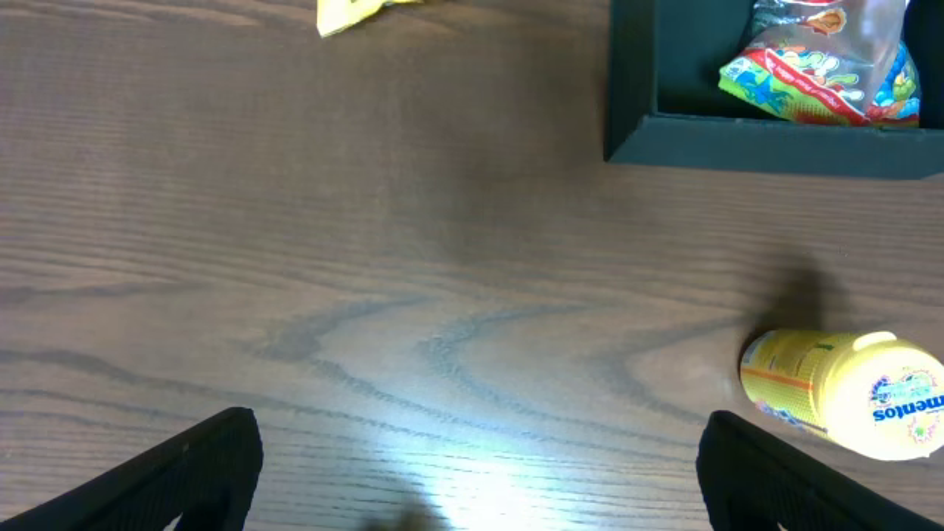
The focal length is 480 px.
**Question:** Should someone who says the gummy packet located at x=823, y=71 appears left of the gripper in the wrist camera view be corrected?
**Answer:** yes

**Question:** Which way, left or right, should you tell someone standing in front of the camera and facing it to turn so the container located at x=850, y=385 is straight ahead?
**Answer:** left

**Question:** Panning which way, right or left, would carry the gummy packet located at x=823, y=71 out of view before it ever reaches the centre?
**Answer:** left

